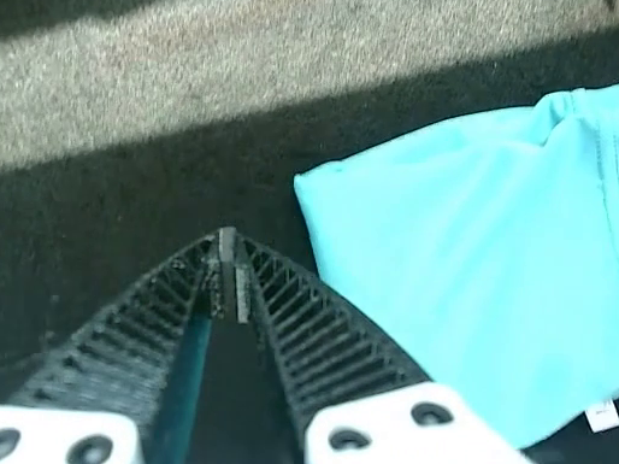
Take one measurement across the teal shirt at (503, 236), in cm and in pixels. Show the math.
Physical size ≈ 15.4 cm
Edge pixels: (468, 115), (559, 426)
Size in pixels = √((559 − 468)² + (426 − 115)²) = 324 px
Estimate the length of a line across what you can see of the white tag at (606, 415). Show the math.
Physical size ≈ 1.5 cm
Edge pixels: (589, 421), (616, 412)
Size in pixels = √((616 − 589)² + (421 − 412)²) = 28 px
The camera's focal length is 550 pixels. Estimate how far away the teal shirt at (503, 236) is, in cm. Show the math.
Depth = focal length × physical size ÷ size in pixels = 550 × 15.4 ÷ 324 = 26.1 cm
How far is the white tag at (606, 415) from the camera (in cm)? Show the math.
Depth = focal length × physical size ÷ size in pixels = 550 × 1.5 ÷ 28 = 29.5 cm
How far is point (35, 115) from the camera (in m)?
0.24
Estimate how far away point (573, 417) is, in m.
0.27
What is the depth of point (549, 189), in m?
0.26
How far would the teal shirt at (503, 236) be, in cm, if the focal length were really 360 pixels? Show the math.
Depth = focal length × physical size ÷ size in pixels = 360 × 15.4 ÷ 324 = 17.1 cm
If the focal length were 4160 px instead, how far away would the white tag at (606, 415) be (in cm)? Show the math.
Depth = focal length × physical size ÷ size in pixels = 4160 × 1.5 ÷ 28 = 222.9 cm
